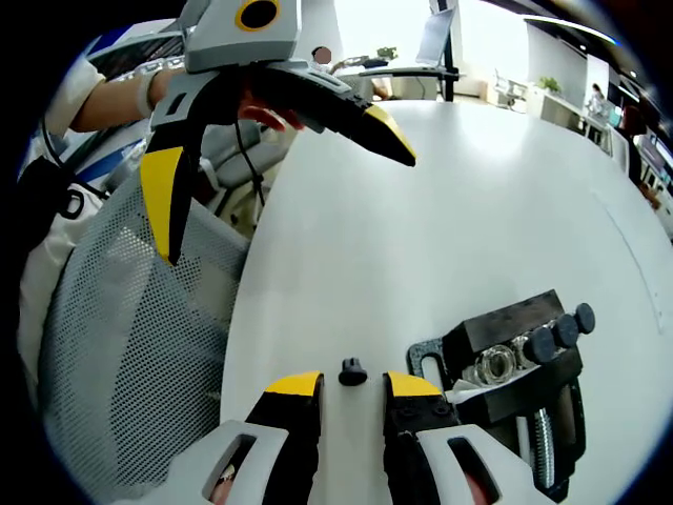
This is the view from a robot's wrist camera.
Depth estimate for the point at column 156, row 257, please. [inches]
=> Roughly 6.1 inches.
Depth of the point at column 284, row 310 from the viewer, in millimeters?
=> Roughly 177 millimeters.
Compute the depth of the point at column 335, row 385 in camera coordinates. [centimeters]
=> Roughly 13.8 centimeters.
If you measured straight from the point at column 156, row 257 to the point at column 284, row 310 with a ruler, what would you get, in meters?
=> Roughly 0.139 meters.
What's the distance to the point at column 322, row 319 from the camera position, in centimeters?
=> Roughly 16.8 centimeters.
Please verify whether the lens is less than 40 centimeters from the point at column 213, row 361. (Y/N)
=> Y.
